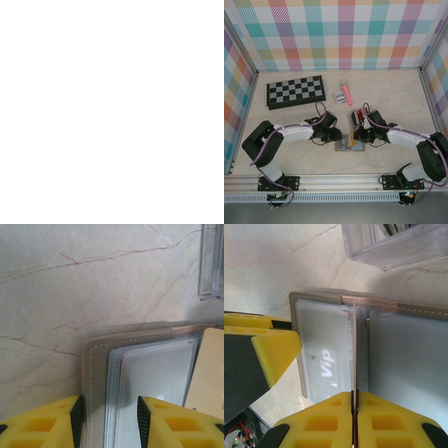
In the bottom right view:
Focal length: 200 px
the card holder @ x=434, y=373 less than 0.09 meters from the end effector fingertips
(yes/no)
Yes.
